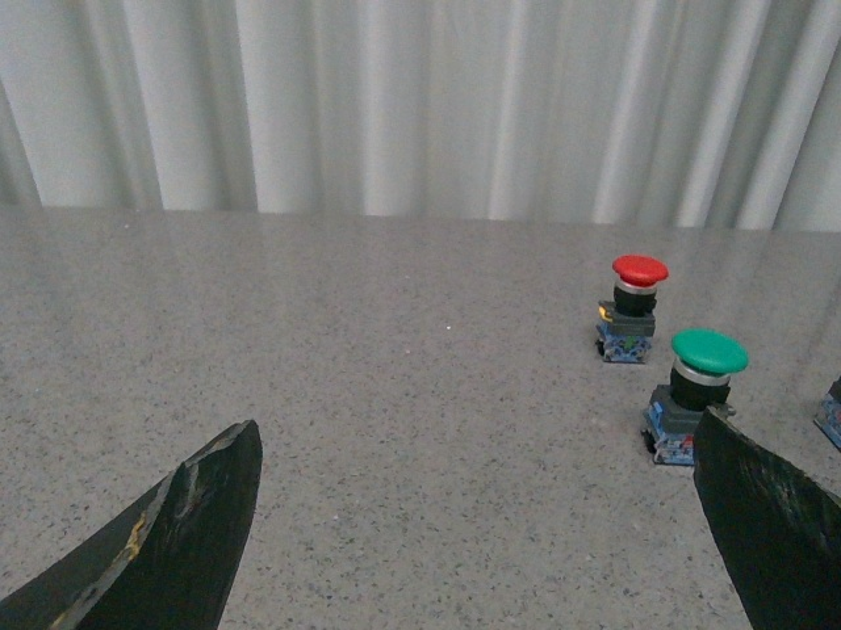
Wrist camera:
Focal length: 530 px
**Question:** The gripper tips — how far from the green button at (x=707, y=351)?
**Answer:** ~221mm

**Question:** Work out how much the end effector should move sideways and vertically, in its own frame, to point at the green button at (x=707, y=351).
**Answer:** 141mm right / 79mm down

